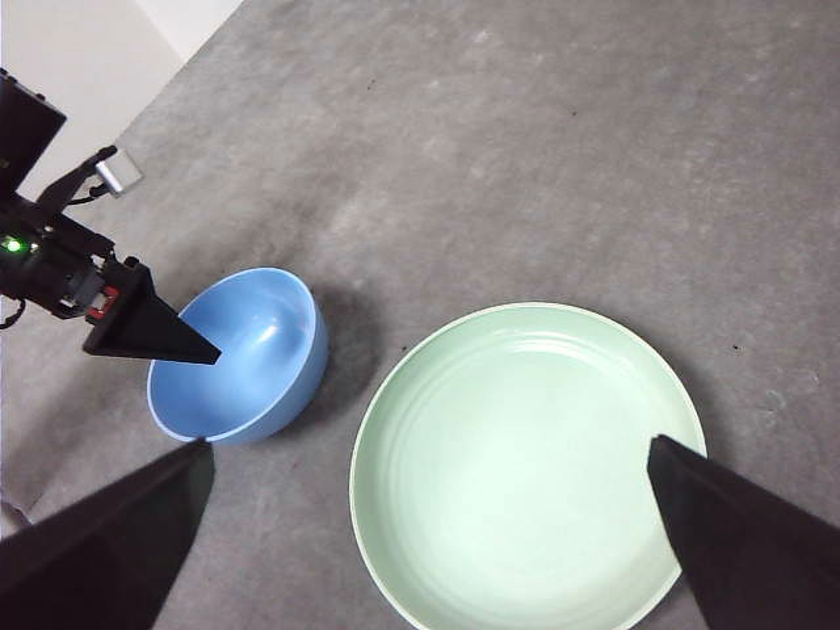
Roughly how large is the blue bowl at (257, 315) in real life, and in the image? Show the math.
Real span ≈ 13.0 cm
Edge pixels: (150, 405), (322, 319)
Apparent span = √((322 - 150)² + (405 - 319)²) = 192 px
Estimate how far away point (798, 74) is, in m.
0.419
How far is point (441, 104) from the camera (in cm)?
54.9
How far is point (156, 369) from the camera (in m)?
0.424
